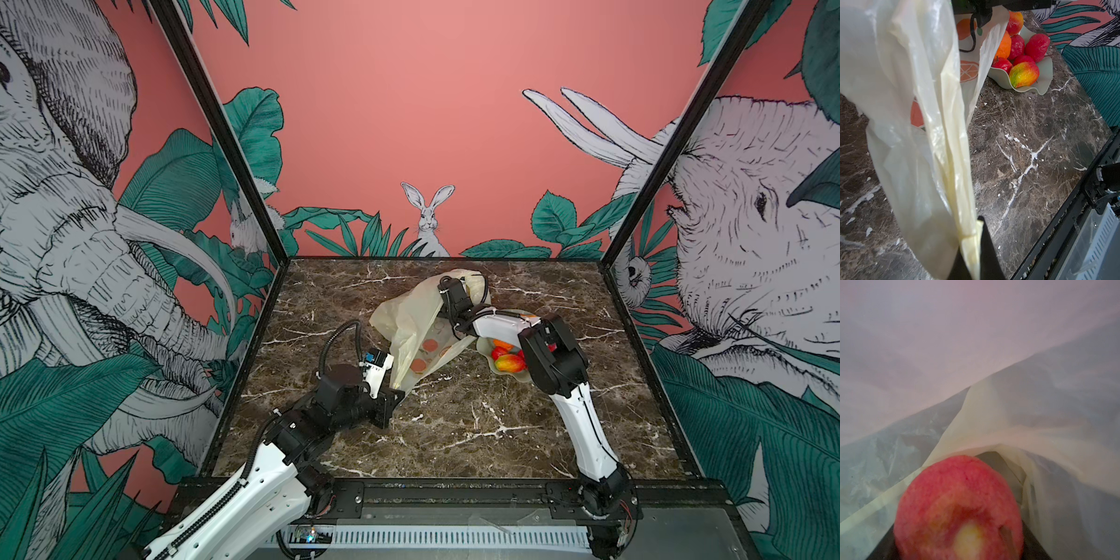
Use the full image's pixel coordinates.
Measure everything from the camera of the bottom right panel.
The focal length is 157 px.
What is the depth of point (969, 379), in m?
0.158
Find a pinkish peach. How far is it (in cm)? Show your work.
Location: (958, 506)
Endpoints: (897, 507), (1018, 507)
Size in the image = 1018 - 897 = 121 px
Physical size: about 5.6 cm
Distance = focal length * physical size / size in the image = 157 * 5.6 / 121 = 7.3 cm
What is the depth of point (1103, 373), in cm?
12.4
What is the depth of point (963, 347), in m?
0.177
